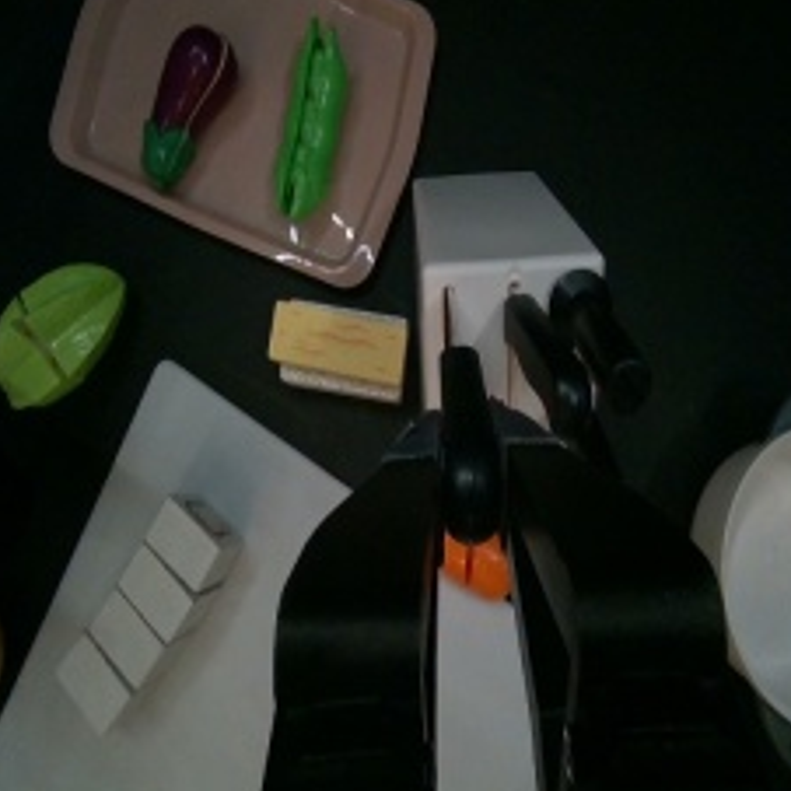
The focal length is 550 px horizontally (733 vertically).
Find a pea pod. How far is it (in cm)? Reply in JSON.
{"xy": [306, 117], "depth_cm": 32.8}
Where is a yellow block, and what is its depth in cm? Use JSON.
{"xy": [334, 348], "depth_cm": 31.3}
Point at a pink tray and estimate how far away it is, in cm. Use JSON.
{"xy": [383, 61], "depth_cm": 35.8}
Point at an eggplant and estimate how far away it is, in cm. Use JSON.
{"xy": [187, 89], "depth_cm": 32.4}
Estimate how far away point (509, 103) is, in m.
0.359
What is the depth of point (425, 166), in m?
0.355
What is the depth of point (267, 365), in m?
0.343
